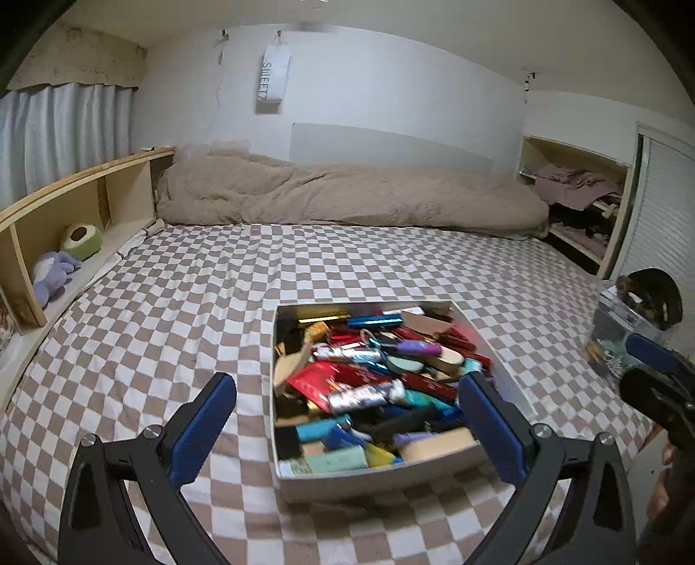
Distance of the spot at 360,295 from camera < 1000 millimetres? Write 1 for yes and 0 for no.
1
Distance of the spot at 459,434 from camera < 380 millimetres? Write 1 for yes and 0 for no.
1
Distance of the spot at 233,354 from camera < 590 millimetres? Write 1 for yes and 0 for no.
1
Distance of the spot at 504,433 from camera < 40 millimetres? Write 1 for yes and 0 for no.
0
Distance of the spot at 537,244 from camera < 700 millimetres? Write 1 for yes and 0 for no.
0
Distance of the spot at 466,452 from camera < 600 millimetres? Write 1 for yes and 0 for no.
1
